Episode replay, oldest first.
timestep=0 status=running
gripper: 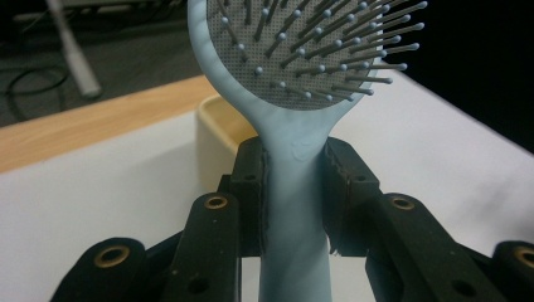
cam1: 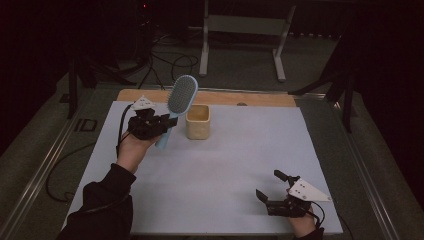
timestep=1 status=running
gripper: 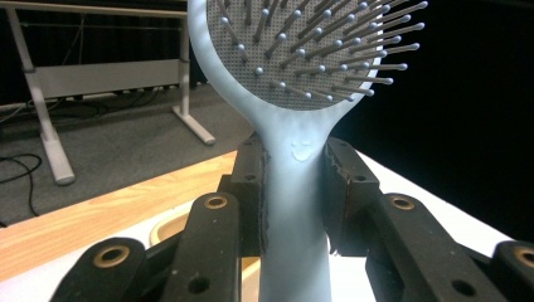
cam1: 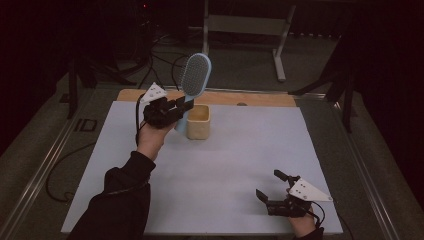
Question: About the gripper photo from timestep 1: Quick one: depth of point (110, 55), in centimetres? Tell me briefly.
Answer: About 151cm.

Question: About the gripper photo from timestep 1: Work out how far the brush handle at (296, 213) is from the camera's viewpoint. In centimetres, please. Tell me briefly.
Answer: I'd estimate 9cm.

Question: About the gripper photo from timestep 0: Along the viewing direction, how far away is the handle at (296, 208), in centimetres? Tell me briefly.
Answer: I'd estimate 9cm.

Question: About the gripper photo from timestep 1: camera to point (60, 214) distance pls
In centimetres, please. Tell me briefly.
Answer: 37cm from the camera.

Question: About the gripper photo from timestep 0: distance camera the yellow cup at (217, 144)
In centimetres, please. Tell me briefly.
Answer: Roughly 22cm.

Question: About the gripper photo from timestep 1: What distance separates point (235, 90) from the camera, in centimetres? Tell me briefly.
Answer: 9cm or so.

